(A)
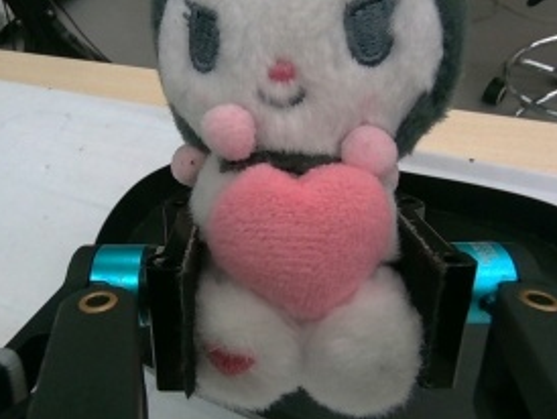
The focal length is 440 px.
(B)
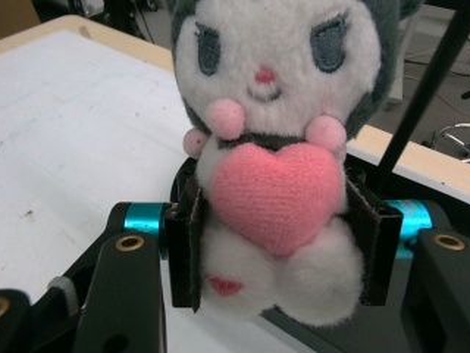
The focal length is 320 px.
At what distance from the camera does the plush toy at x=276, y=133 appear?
~7.9 cm.
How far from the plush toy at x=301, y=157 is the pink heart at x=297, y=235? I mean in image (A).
~1.6 cm.
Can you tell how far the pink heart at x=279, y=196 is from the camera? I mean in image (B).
~7.2 cm.
